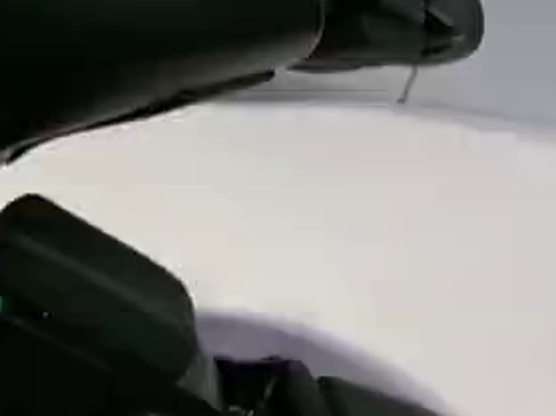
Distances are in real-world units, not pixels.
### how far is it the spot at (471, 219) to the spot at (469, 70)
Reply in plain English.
The distance separating the spot at (471, 219) and the spot at (469, 70) is roughly 4.0 in.

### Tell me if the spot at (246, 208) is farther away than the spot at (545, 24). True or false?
false

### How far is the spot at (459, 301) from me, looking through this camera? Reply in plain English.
The z-distance from the camera to the spot at (459, 301) is 13.7 in.

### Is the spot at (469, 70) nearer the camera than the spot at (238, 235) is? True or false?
false

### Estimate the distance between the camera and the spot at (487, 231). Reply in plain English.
Seen from the camera, the spot at (487, 231) lies at a depth of 15.6 in.

